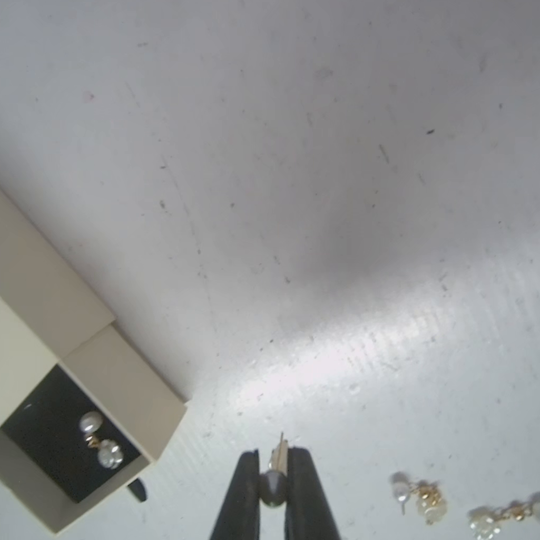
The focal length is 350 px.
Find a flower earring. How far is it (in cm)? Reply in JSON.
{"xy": [110, 453], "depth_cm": 16.7}
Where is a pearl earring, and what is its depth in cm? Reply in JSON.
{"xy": [405, 489], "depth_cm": 14.6}
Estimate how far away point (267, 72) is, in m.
0.116
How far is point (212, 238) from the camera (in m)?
0.136
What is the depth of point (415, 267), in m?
0.122
